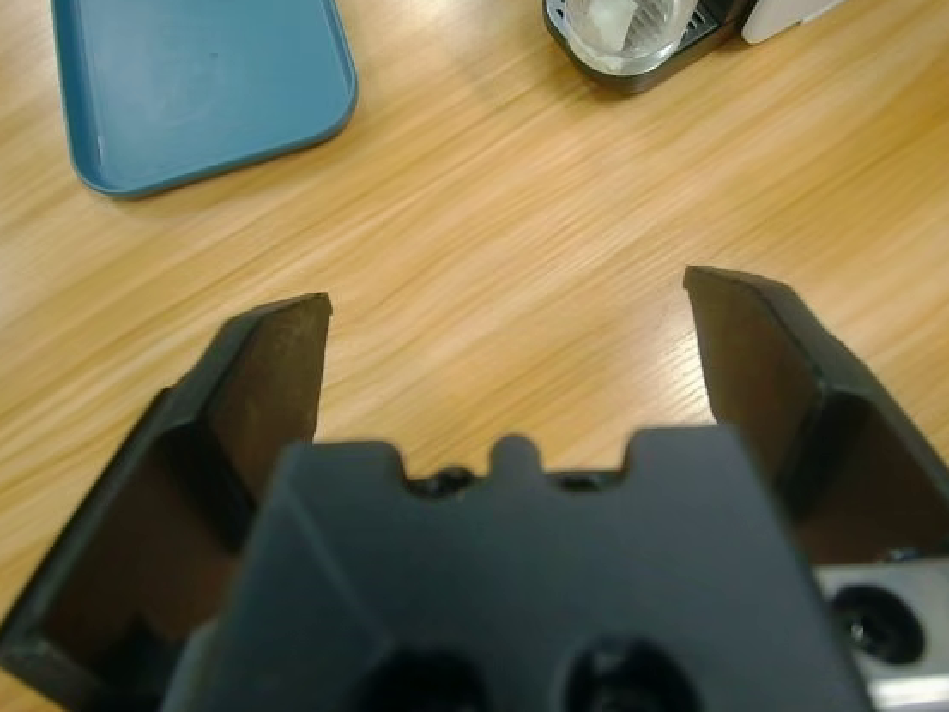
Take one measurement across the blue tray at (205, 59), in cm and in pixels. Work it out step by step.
Actual span ≈ 17.6 cm
Edges: (57, 50), (335, 7)
Span in pixels = √((335 - 57)² + (50 - 7)²) = 281 px
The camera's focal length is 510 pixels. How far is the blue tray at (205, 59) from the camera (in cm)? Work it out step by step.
Depth = focal length · actual span / span in pixels = 510 · 17.6 / 281 = 31.9 cm
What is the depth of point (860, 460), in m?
0.07
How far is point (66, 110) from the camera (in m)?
0.30
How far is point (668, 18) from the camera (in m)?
0.24
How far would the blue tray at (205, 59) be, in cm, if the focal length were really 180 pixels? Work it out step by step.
Depth = focal length · actual span / span in pixels = 180 · 17.6 / 281 = 11.3 cm
